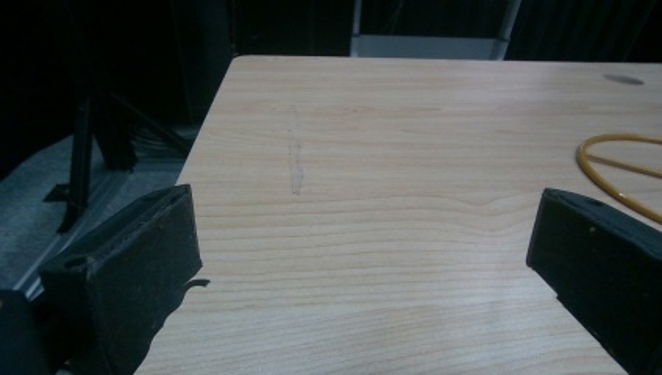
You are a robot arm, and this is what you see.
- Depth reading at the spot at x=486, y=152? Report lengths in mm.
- Maybe 285 millimeters.
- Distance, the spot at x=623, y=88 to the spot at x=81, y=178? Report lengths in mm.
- roughly 1310 millimeters
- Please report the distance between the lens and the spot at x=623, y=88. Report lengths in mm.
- It's 451 millimeters away.
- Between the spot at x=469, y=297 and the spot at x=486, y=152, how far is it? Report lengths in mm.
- About 161 millimeters, straight-line.
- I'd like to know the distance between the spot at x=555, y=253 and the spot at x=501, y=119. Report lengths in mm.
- 299 millimeters or so.
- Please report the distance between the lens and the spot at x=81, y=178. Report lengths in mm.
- Around 1042 millimeters.
